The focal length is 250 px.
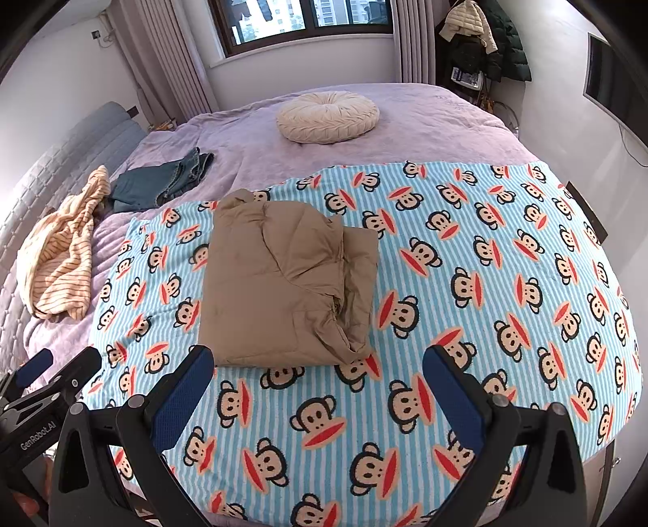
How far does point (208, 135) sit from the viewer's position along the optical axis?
3.400 feet

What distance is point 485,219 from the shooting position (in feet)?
1.511

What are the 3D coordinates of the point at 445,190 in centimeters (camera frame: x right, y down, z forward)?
(30.9, -21.1, 51.9)

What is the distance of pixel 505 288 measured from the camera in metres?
0.373

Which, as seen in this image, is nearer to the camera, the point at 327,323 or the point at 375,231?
the point at 327,323

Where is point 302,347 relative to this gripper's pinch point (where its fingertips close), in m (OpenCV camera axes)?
(-0.020, 0.051, 0.177)

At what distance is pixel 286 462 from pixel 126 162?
1.433 meters

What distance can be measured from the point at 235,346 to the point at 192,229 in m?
0.423

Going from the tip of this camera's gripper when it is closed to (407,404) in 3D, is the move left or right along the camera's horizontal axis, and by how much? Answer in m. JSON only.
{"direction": "right", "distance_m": 0.127}

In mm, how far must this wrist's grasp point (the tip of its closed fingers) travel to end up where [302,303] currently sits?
208

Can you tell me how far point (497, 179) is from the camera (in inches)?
20.19

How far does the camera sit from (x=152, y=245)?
1.891ft

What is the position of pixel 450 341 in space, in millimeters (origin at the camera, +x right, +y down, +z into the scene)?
(210, 100, 346)

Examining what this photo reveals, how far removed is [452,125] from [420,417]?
37.47 inches

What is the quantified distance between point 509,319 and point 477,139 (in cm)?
66.8

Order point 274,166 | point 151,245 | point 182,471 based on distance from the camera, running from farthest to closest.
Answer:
point 274,166
point 151,245
point 182,471

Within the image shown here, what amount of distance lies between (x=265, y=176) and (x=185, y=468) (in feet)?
2.425

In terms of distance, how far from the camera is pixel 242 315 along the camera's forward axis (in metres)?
0.343

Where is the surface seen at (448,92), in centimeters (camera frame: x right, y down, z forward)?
(69.6, -98.7, 91.5)

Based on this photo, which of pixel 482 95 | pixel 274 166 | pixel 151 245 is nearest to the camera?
pixel 151 245

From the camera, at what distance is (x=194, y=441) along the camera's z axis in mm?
313

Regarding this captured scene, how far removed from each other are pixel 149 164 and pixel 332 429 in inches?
48.78

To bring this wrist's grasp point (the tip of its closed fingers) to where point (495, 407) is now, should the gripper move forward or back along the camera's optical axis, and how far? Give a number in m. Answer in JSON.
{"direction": "back", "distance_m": 0.069}

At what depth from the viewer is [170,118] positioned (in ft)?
4.926

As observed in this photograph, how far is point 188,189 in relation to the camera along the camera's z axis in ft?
2.474

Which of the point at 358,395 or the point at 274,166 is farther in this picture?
the point at 274,166

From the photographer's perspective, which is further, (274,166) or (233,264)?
(274,166)
